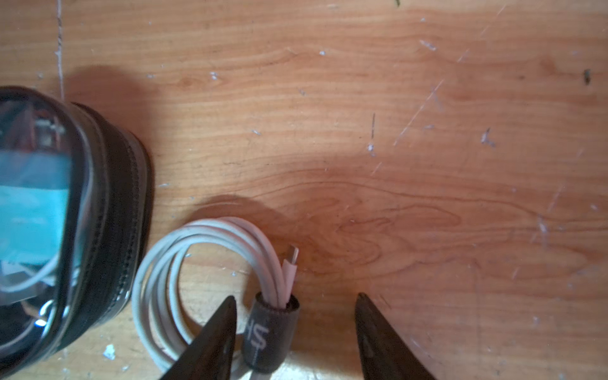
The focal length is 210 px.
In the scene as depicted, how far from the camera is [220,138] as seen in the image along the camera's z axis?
0.368 feet

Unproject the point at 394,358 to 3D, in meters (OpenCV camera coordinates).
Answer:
(0.029, 0.047, 0.062)

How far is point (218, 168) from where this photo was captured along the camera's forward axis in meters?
0.111

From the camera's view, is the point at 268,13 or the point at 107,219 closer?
the point at 107,219

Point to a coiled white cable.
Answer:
(203, 237)

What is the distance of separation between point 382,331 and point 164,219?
11.1 centimetres

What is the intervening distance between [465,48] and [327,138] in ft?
0.252

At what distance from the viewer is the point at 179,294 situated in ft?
0.357

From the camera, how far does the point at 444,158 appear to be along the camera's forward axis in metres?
0.100

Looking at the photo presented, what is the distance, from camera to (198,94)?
4.54 inches

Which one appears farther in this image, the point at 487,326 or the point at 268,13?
the point at 268,13

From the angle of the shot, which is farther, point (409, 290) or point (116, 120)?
point (116, 120)

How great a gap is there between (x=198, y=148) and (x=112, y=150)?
36 millimetres

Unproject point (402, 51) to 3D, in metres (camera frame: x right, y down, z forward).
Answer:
(0.052, -0.062, 0.105)

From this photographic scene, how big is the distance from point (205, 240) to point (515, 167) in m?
0.146

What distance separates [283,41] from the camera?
0.368 feet

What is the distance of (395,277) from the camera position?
98mm

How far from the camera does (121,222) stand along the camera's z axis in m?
0.099
